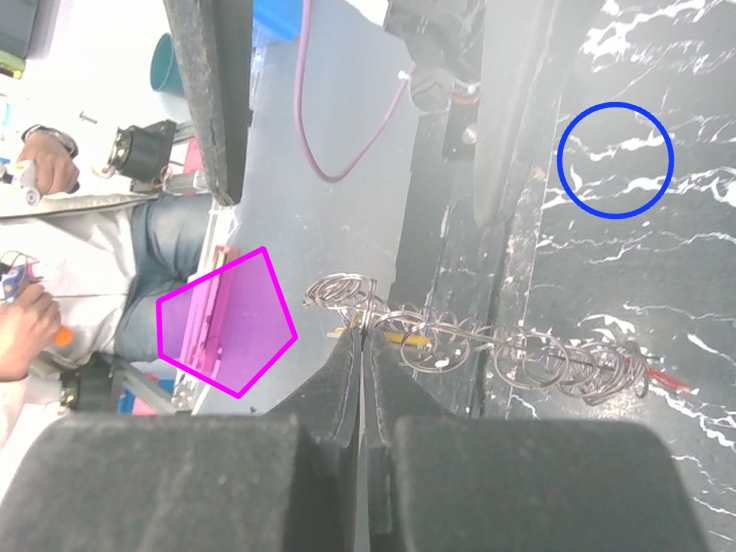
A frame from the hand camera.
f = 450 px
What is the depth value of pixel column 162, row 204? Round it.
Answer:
Approximately 97 cm.
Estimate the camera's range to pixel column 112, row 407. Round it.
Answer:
Approximately 94 cm.
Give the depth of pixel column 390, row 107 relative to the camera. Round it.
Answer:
Approximately 54 cm.
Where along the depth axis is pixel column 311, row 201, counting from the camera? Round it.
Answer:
Approximately 62 cm.
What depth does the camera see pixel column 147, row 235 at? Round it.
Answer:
Approximately 98 cm.
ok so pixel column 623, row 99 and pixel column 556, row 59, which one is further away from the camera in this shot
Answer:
Pixel column 623, row 99.
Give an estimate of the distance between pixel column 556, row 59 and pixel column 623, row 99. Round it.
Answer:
Approximately 34 cm.
